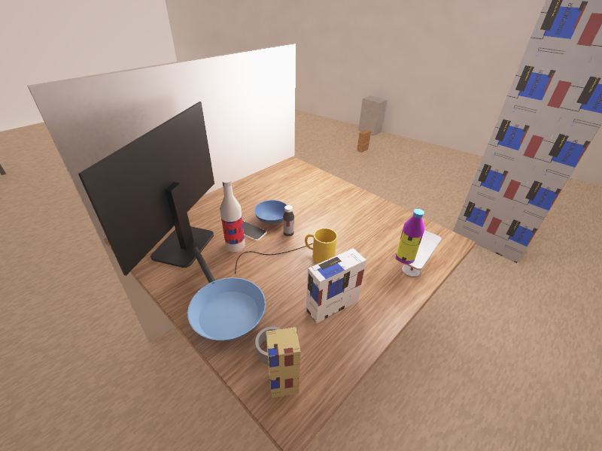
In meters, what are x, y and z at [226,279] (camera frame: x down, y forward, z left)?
(0.183, 1.116, 0.253)

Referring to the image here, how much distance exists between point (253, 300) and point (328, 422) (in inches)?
31.92

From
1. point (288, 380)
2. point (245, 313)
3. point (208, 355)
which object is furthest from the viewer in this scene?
point (245, 313)

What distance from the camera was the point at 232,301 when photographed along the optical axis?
109.0cm

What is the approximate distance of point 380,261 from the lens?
126.4 cm

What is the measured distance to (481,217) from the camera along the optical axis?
7.769 feet

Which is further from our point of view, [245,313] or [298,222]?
[298,222]

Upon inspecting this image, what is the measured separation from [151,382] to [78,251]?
4.122 feet

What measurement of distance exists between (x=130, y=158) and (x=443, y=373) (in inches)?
67.84

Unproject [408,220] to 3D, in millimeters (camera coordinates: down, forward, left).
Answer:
(-15, 1012, -334)

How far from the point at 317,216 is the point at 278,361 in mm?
826

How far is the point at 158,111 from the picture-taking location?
125.7 centimetres

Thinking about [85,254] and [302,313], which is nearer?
[302,313]

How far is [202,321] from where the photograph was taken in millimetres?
1028

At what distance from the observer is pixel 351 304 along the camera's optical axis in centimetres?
109.4

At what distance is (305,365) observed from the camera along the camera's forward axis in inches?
36.43

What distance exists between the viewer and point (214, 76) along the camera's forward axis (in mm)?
1357
